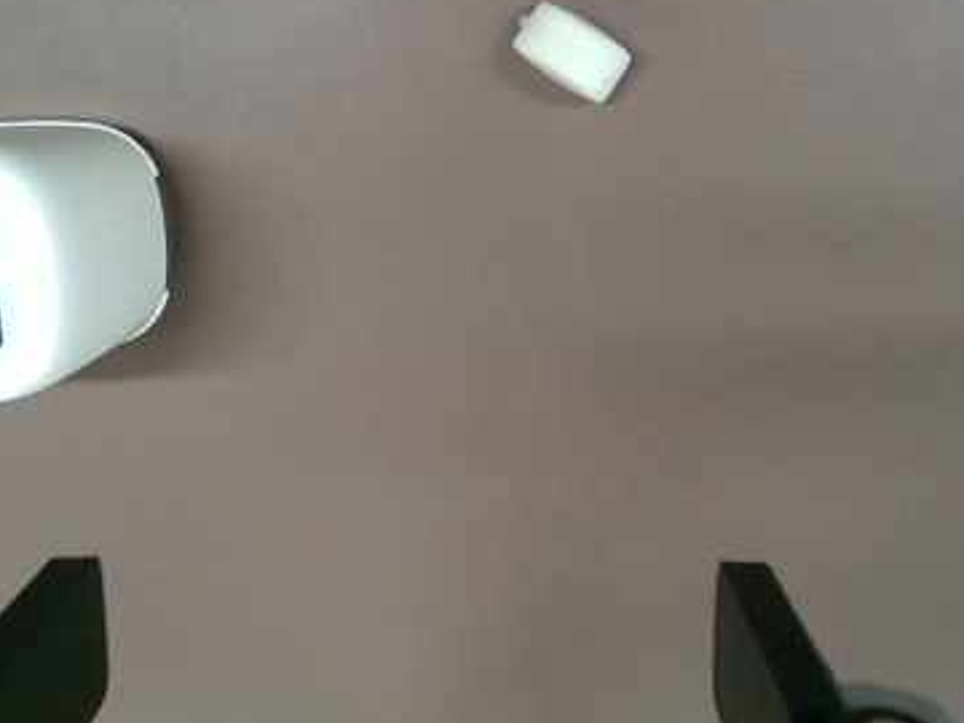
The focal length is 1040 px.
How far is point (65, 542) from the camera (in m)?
0.668
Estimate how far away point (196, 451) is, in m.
0.657
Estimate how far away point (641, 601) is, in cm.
66.2
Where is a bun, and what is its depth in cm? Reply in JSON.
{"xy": [574, 49], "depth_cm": 57.9}
